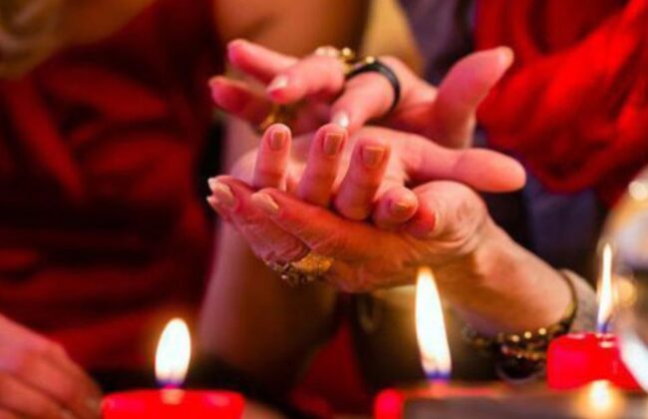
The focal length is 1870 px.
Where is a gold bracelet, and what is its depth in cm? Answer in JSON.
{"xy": [524, 338], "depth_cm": 102.7}
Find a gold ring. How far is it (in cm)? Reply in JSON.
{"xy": [303, 268], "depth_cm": 92.6}
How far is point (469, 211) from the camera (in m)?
0.95
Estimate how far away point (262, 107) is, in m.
1.05
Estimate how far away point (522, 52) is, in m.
1.15
